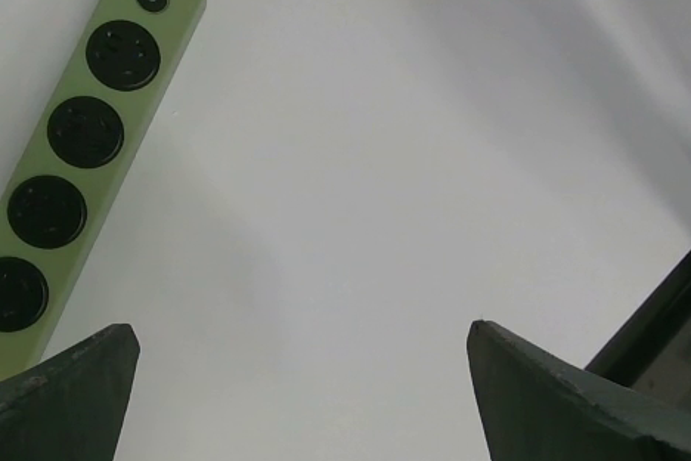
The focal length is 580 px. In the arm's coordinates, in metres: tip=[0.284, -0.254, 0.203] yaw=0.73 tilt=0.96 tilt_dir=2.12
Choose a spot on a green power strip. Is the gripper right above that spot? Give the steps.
Green power strip: at (3, 309)
Where the gripper would land: (221, 318)
Offset right in the image ≈ -0.112 m
Offset up in the image ≈ 0.006 m
Image right, in the arm's axes = (cos(yaw), sin(yaw)) = (cos(0.73), sin(0.73)) = (0.745, 0.667)
Image up, in the arm's axes = (-sin(yaw), cos(yaw)) = (-0.667, 0.745)
Move = offset right × image right + offset up × image up = -0.112 × (0.745, 0.667) + 0.006 × (-0.667, 0.745) = (-0.087, -0.070) m
Target = tip + move = (0.284, -0.254) + (-0.087, -0.070) = (0.197, -0.324) m
Length of the move = √((-0.087)² + (-0.070)²) = 0.112 m
Lined up (within 0.02 m)? 0.112 ≥ 0.02, so no
